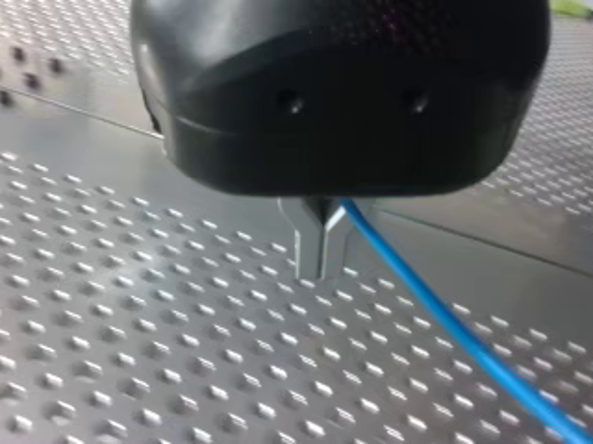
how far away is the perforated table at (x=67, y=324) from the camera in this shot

235 mm.

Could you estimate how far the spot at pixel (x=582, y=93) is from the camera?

602 mm.

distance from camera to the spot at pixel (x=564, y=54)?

700 mm.

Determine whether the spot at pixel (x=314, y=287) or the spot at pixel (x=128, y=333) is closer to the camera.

The spot at pixel (x=128, y=333).

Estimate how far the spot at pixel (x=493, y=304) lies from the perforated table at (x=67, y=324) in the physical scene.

214 mm.

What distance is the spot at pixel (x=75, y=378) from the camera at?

216 mm.

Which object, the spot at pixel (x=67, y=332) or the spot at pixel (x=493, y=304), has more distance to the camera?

The spot at pixel (x=493, y=304).

